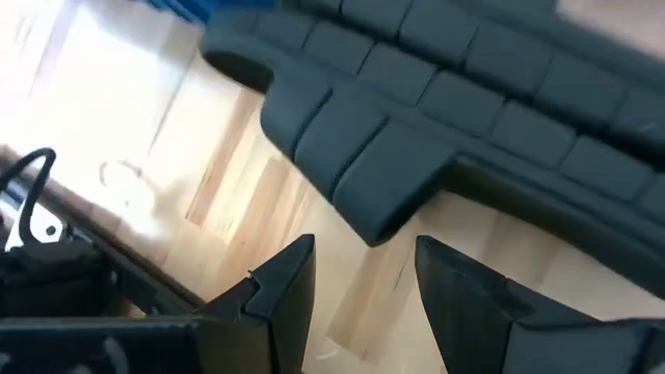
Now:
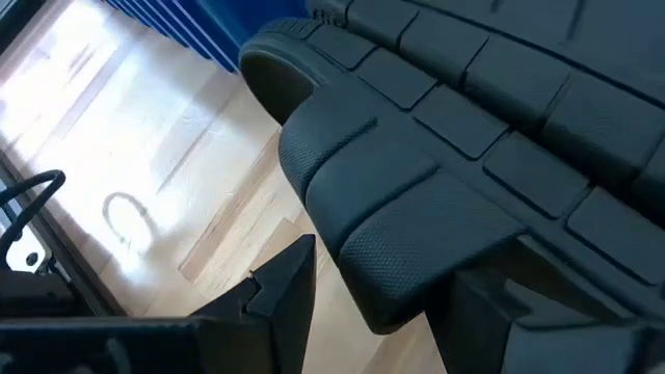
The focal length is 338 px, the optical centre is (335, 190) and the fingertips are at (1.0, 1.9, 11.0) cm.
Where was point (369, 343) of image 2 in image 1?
[357, 251]
